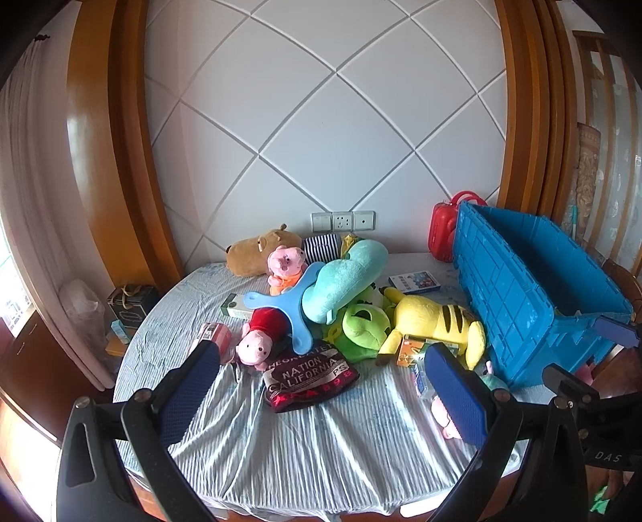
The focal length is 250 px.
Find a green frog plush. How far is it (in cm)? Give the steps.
Location: (361, 329)
Endpoints: (343, 317), (388, 333)
Size in pixels = sqrt((388 - 343)**2 + (333 - 317)**2) = 48 px
Real size ~ 11.8 cm
Depth = focal length * real size / size in pixels = 250 * 11.8 / 48 = 61.5 cm
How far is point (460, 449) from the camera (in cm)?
34.7
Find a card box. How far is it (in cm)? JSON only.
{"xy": [413, 281], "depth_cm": 83.3}
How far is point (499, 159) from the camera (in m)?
0.778
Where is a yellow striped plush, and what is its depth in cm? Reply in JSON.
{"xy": [433, 321], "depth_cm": 54.5}
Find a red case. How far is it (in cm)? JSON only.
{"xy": [445, 229], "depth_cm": 85.4}
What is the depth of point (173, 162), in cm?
85.9
